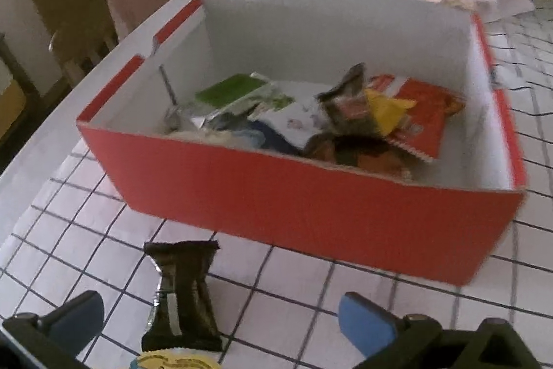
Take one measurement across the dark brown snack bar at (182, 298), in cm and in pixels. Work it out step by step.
Real size ≈ 7.3 cm
Endpoints: (182, 241), (182, 348)
Size in pixels = 348 - 241 = 107 px
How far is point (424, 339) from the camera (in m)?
0.072
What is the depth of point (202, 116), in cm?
31.0
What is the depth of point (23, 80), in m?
1.701
